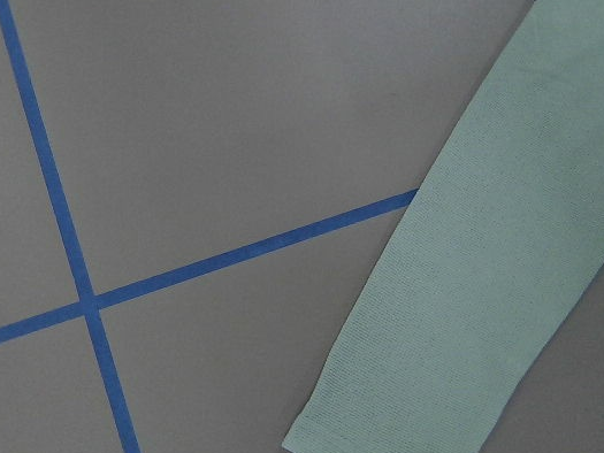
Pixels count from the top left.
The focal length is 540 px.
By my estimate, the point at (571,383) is 39.4 cm from the camera.
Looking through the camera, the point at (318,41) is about 41.1 cm away.
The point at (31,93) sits 37.8 cm from the camera.
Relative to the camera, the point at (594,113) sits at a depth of 42.8 cm.
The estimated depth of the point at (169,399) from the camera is 36.0 cm.
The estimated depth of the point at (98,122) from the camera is 38.1 cm.
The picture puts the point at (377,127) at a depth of 40.6 cm.
